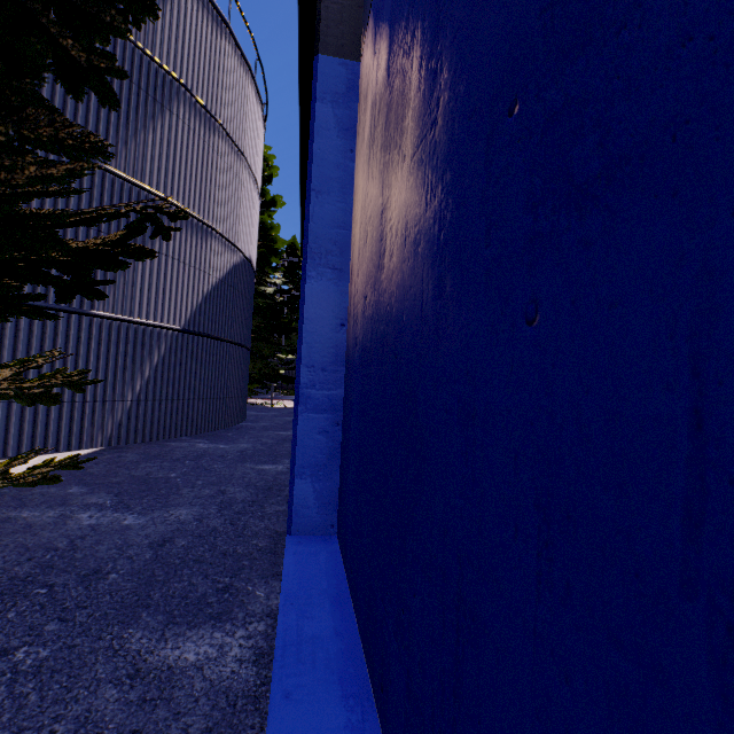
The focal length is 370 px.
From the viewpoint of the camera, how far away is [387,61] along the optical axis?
7.90 ft

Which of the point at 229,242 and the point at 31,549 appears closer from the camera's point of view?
the point at 31,549

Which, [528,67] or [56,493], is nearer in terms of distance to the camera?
[528,67]

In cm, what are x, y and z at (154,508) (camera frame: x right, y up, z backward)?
(-252, -168, -436)

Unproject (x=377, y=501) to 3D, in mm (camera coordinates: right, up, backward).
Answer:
(58, -716, -1949)

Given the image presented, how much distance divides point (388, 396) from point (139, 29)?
11.2ft

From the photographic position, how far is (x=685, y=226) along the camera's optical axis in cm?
43

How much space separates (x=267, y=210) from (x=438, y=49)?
23.0m

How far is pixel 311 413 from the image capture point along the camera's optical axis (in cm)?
374

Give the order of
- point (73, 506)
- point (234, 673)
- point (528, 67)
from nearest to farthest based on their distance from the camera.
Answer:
point (528, 67)
point (234, 673)
point (73, 506)

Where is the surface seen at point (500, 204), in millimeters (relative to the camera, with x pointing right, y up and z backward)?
(311, 378, -854)

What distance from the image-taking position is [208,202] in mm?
10352

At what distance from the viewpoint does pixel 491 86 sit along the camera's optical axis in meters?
0.93

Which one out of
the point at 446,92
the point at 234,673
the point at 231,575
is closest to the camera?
the point at 446,92

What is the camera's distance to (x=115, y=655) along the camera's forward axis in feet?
6.74

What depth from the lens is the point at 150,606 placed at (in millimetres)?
2510

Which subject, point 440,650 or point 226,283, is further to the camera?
point 226,283

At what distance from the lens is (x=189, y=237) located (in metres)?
9.73

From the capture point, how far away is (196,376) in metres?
10.1

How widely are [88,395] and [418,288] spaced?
8561 mm

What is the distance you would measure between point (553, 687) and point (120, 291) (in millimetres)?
9673

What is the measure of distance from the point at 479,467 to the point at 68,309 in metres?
8.95

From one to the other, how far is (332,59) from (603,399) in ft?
15.9
